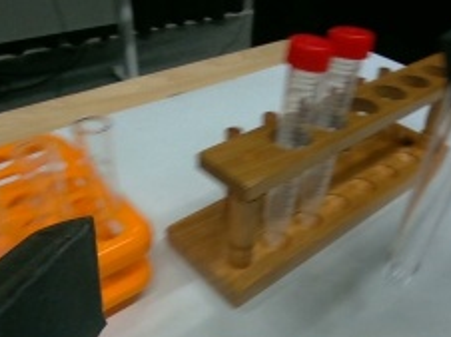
[INFO] the red cap at [308, 54] depth (from camera): 7 inches
[INFO] Euclidean distance the wooden rack at [376, 148] to the red cap at [308, 54]: 7 inches
